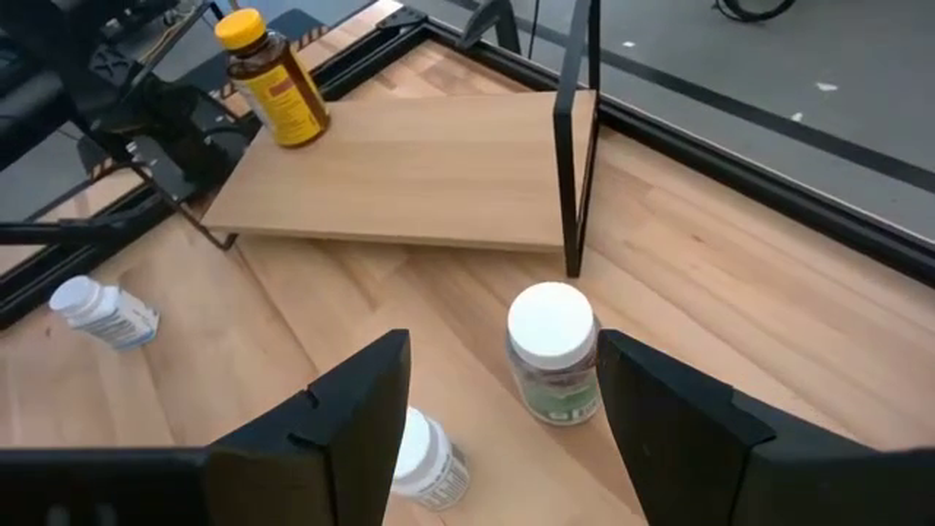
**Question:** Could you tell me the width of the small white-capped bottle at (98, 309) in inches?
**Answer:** 2.1

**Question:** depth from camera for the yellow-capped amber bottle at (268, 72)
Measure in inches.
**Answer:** 18.7

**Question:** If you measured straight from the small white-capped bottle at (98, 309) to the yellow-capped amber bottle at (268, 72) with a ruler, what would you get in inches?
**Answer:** 11.1

